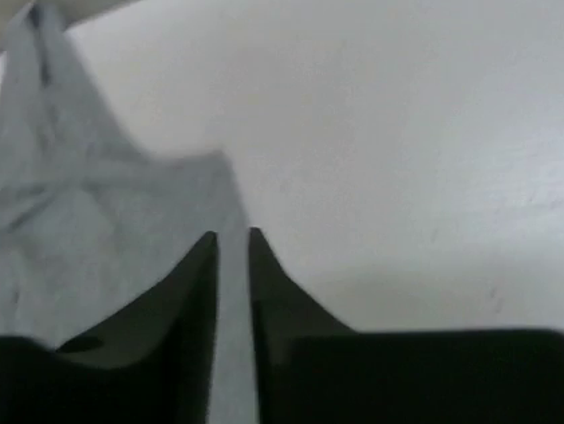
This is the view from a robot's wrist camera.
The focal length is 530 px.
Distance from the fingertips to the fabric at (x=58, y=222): 12in.
